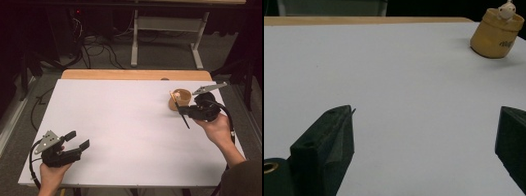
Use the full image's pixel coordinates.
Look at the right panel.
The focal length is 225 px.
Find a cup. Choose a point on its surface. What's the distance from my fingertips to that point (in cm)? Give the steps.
Where the fingertips would meet: pixel (422, 125), depth ≈ 11.4 cm
Cup: pixel (496, 33), depth ≈ 42.1 cm
Forward = object depth - fingertip depth = 42.1 - 11.4 = 30.7 cm
Right of the fingertips ≈ 16.6 cm
Down from the fingertips ≈ -15.3 cm
Total distance = sqrt(forward^2 + right^2 + down^2) = sqrt(30.7^2 + 16.6^2 + (-15.3)^2) = 38.1 cm
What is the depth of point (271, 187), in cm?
5.6
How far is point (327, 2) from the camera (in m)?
1.676
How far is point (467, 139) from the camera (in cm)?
25.6
